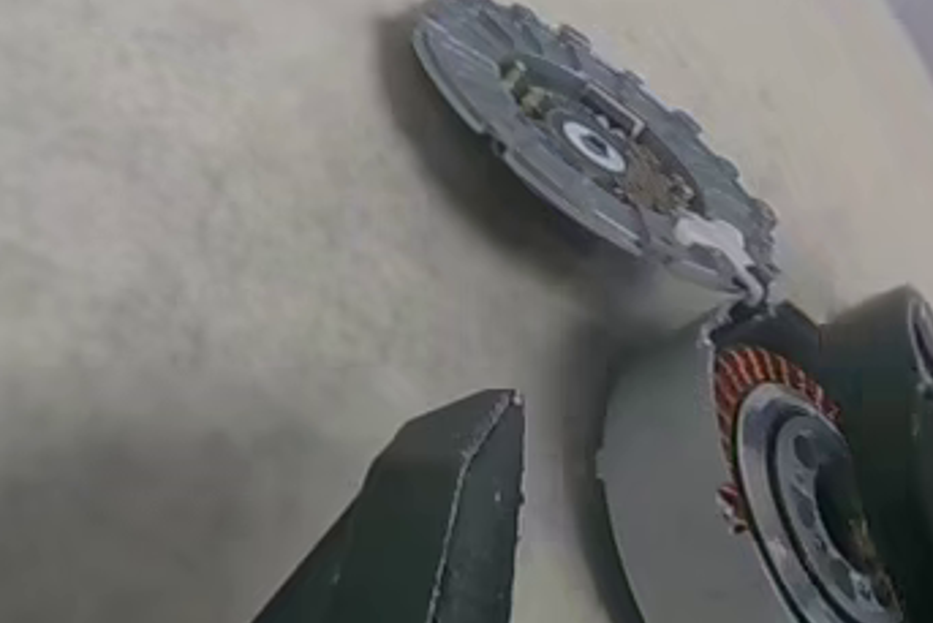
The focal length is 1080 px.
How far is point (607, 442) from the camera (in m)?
0.17
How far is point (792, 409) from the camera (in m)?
0.20
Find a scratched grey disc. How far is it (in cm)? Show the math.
Pixel: (621, 161)
Edge pixels: (422, 11), (775, 276)
Apparent size = √((775 − 422)² + (276 − 11)²) = 441 px
Actual size ≈ 8.1 cm
Depth = focal length × actual size / apparent size = 1080 × 8.1 / 441 = 19.8 cm
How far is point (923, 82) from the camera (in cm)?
59.9
